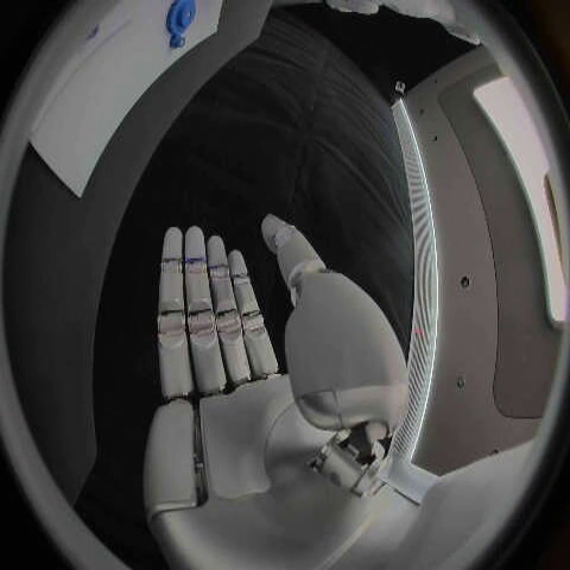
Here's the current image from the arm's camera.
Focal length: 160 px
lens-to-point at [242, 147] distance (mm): 621
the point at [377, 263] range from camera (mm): 917
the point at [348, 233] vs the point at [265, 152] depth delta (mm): 175
